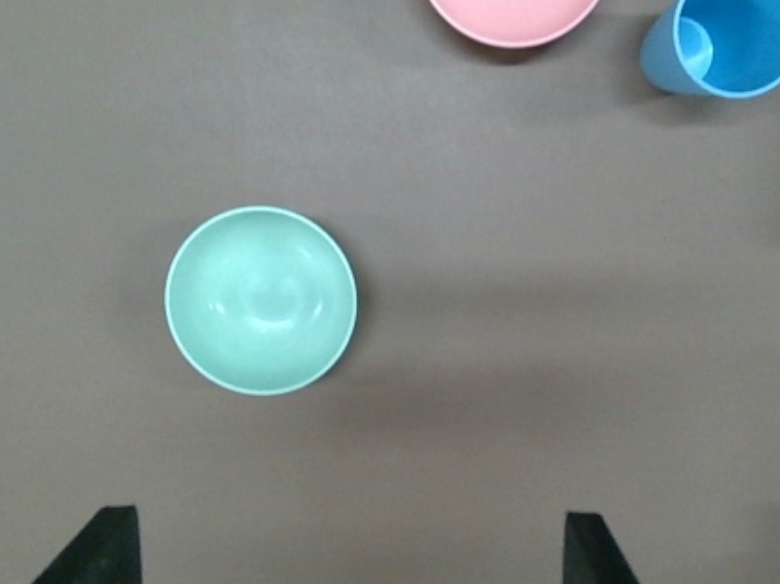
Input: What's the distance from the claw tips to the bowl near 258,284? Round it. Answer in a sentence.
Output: Distance from the claw tips to the bowl near 258,284 is estimated at 40 cm.
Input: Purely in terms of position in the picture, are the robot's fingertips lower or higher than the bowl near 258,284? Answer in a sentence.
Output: The robot's fingertips are lower in the picture.
